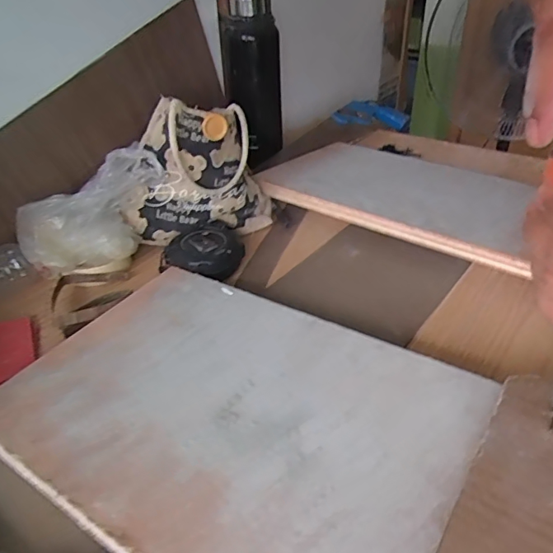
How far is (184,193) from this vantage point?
58.3cm

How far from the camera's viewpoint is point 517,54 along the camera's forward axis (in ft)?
3.716

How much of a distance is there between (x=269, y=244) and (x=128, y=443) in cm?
34.3

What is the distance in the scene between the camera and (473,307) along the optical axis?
20.60 inches

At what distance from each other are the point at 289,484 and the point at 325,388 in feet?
0.291

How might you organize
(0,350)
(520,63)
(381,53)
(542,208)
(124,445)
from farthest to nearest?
(381,53) > (520,63) > (0,350) > (124,445) > (542,208)

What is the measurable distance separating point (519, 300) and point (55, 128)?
59.4 cm

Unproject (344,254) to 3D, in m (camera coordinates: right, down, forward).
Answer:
(0.087, -0.028, 0.609)

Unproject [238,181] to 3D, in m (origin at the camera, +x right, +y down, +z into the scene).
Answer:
(-0.047, -0.118, 0.598)

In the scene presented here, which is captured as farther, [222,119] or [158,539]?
[222,119]

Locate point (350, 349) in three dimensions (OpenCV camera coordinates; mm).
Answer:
(67, 66, 430)

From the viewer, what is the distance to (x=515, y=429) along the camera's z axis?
32.4cm

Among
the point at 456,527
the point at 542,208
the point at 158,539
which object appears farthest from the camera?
the point at 158,539

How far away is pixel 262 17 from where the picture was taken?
71.5cm

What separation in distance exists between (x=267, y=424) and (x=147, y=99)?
0.547 metres

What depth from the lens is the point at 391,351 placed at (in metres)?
0.423

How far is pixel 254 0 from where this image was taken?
27.73 inches

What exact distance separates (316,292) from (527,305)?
0.757ft

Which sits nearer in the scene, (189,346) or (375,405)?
(375,405)

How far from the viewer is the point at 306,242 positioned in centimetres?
64.2

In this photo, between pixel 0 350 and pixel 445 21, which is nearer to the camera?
pixel 0 350

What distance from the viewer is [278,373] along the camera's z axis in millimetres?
415

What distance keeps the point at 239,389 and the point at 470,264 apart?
1.084 ft
